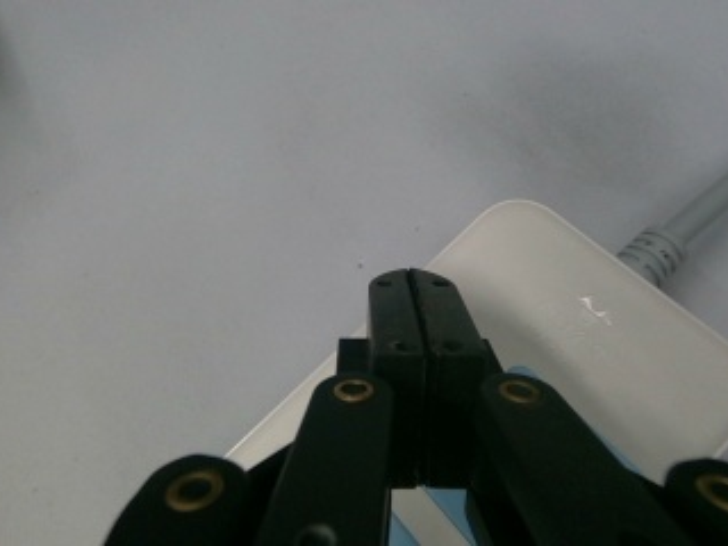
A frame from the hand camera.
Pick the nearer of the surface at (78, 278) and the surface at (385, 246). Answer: surface at (385, 246)
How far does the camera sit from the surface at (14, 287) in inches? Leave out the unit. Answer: 7.4
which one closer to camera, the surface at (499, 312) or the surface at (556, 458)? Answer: surface at (556, 458)
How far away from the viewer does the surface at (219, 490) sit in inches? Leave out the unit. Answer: 2.1
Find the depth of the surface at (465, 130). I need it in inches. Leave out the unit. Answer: 6.5
